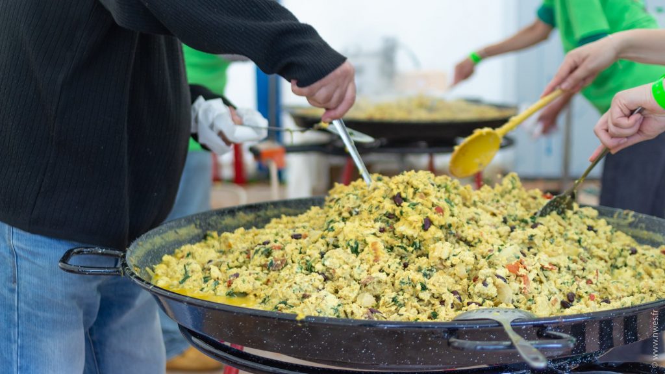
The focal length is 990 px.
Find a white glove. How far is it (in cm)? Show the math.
Pixel: (225, 125)
Opposite edges: (191, 119), (267, 132)
Span in the image = sqrt((267 - 191)^2 + (132 - 119)^2) = 77 px
True span ≈ 15.5 cm
Distance = focal length * true span / span in the image = 990 * 15.5 / 77 = 199.3 cm
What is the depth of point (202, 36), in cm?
156.8
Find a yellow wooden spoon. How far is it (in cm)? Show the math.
Pixel: (489, 141)
Opposite edges: (450, 171), (559, 89)
Span in the image = sqrt((559 - 450)^2 + (171 - 89)^2) = 136 px
True span ≈ 29.9 cm
Distance = focal length * true span / span in the image = 990 * 29.9 / 136 = 217.7 cm
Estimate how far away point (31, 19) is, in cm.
169.4
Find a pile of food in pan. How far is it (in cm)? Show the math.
Pixel: (419, 110)
Opposite edges: (298, 112), (514, 110)
Span in the image = sqrt((514 - 298)^2 + (112 - 110)^2) = 216 px
True span ≈ 72.6 cm
Distance = focal length * true span / span in the image = 990 * 72.6 / 216 = 332.8 cm
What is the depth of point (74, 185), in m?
1.741
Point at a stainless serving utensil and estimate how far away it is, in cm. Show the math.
Pixel: (320, 127)
Opposite edges: (239, 124), (375, 139)
Span in the image = sqrt((375 - 239)^2 + (139 - 124)^2) = 137 px
True span ≈ 27.8 cm
Distance = focal length * true span / span in the image = 990 * 27.8 / 137 = 200.9 cm
